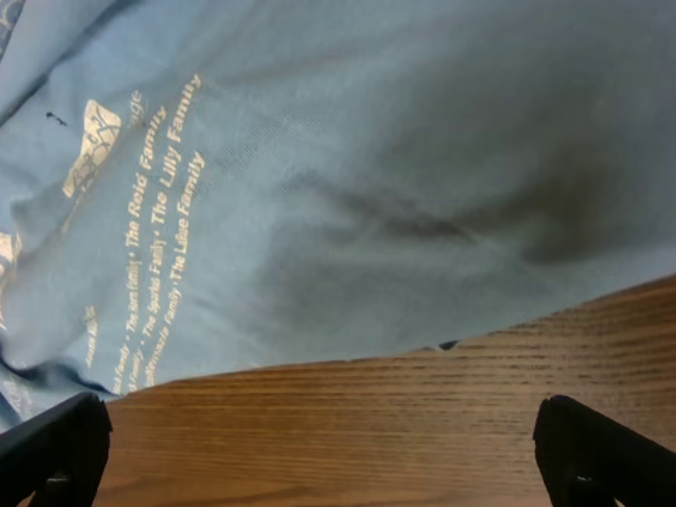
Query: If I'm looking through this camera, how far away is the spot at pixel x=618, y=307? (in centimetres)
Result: 15.1 centimetres.
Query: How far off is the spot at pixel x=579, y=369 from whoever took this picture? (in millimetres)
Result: 162 millimetres.
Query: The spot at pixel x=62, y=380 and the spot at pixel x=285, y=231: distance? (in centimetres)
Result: 16.0 centimetres.
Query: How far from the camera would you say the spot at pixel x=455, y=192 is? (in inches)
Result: 5.8 inches.
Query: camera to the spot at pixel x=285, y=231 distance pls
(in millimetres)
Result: 152 millimetres.
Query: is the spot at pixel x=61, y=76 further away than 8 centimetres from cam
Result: Yes.
